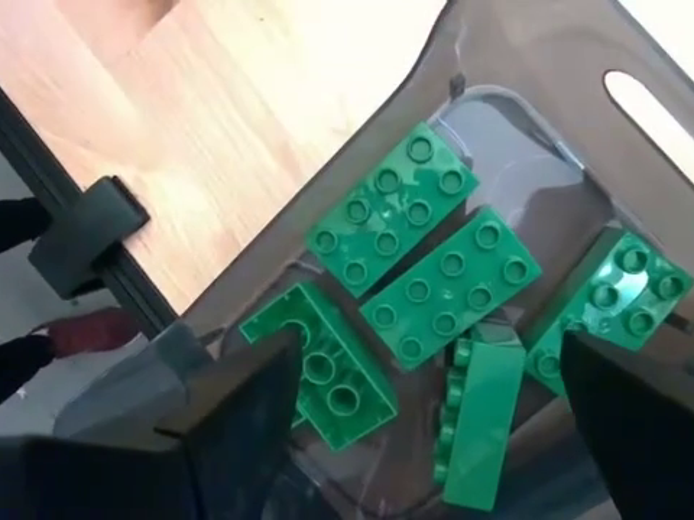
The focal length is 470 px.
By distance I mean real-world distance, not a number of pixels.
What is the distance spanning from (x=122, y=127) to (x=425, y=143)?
0.137 meters

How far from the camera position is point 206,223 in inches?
8.34

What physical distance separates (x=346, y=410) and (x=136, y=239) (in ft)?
0.402

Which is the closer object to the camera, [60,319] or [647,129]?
[647,129]

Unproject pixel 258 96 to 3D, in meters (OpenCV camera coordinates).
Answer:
(-0.036, -0.069, 0.199)

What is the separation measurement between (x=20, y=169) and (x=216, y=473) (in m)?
0.214

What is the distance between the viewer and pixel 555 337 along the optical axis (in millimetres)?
165

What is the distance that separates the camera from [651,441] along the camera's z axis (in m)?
0.071

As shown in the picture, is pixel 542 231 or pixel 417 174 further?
pixel 542 231

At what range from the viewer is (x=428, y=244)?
0.604 feet

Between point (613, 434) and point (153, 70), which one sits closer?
point (613, 434)

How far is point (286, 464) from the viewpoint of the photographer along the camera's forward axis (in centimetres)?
21.0

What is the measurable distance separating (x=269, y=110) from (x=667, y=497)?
0.184 meters

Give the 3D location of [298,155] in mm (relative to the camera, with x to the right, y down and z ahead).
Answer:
(-20, -44, 199)

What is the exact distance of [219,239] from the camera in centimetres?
21.2

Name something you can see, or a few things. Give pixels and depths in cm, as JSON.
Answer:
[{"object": "grey bin", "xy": [680, 123], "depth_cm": 16.7}]

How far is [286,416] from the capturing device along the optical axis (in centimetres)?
9.5

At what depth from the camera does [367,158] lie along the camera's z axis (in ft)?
0.638
